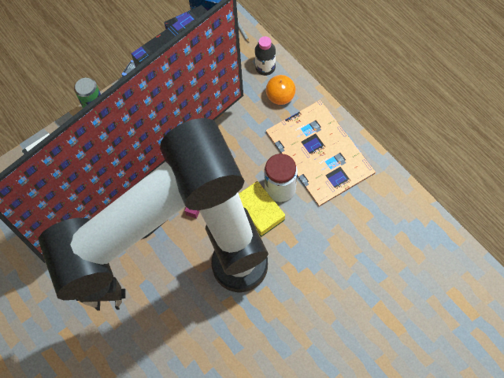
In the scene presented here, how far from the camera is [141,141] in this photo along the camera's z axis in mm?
1417

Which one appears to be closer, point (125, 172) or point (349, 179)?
point (125, 172)

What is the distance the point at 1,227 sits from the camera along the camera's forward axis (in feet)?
5.234

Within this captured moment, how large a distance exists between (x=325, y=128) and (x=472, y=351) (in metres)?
0.609

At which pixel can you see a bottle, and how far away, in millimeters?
(264,57), 1672 millimeters

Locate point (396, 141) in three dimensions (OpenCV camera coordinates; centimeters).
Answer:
(51.1, -16.8, 241.9)

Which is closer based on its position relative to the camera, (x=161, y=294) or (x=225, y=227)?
(x=225, y=227)

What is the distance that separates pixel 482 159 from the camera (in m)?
2.381

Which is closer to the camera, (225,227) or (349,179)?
(225,227)

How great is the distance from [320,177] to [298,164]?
0.200 feet

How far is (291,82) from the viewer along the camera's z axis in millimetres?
1666

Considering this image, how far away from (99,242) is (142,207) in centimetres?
10.1

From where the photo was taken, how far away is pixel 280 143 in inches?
65.06

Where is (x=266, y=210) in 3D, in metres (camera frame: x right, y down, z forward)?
(0.033, 0.049, 1.557)

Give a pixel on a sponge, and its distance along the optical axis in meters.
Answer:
(261,208), 1.560 meters

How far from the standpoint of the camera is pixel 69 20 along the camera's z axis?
8.779ft

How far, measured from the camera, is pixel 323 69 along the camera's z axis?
2.549 metres

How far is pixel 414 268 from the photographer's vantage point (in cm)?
152.7

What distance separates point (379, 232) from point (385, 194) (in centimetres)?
9.6
